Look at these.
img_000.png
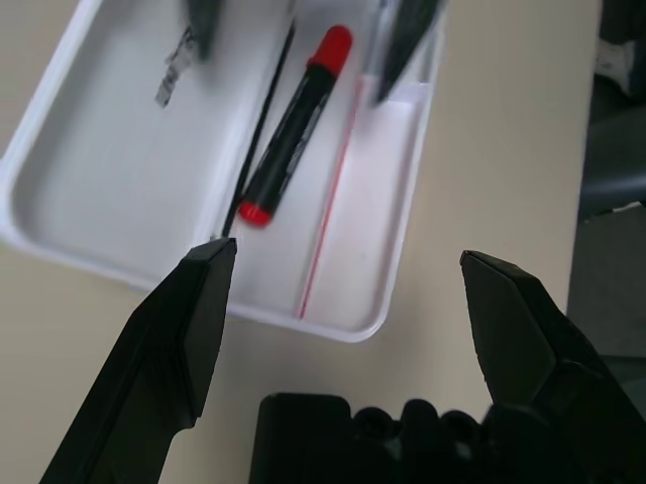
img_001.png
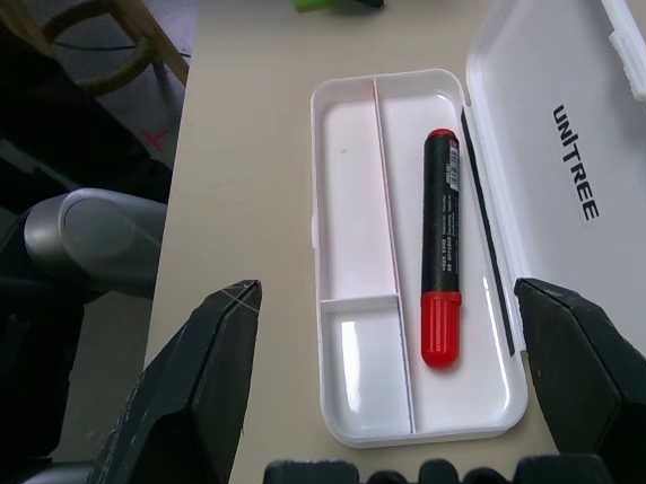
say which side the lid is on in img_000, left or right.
Left
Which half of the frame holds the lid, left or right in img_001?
Right
